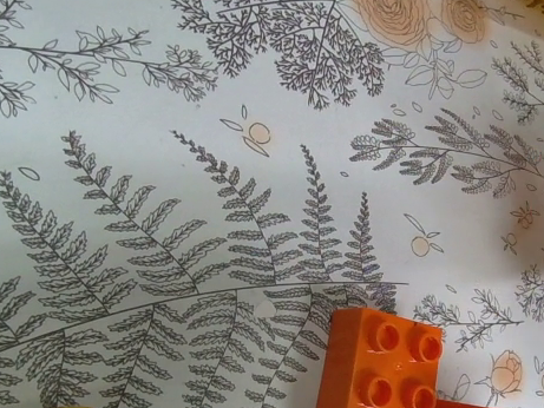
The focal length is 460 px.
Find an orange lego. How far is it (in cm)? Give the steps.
Pixel: (377, 397)
Opposite edges: (320, 387), (436, 401)
Size in the image = √((436 - 320)² + (401 - 387)²) = 117 px
Physical size ≈ 3.6 cm
Distance = focal length × physical size / size in the image = 460 × 3.6 / 117 = 14.2 cm
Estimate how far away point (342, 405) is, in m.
0.14
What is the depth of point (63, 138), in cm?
12.5
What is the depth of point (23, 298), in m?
0.12
